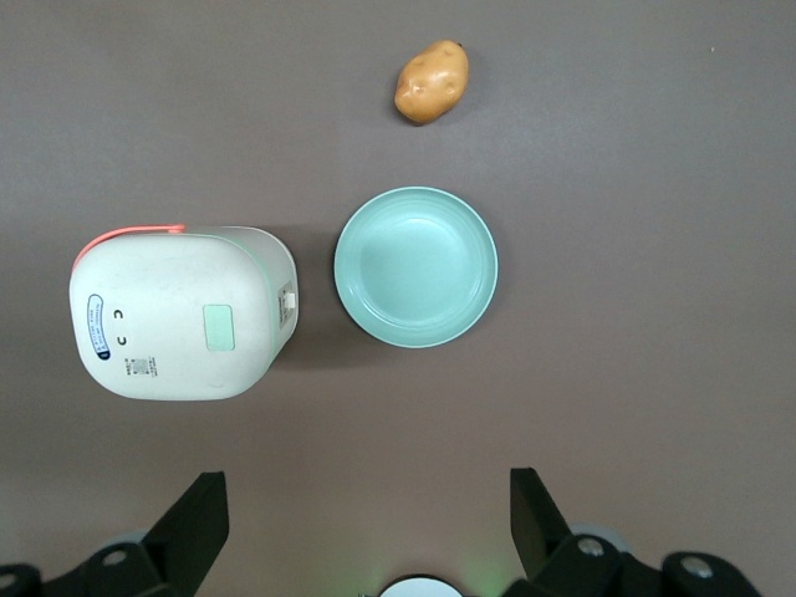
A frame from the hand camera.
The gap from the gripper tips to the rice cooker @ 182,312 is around 34.6 centimetres.
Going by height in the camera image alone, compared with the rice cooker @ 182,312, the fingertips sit lower.
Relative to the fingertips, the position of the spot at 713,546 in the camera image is lower.
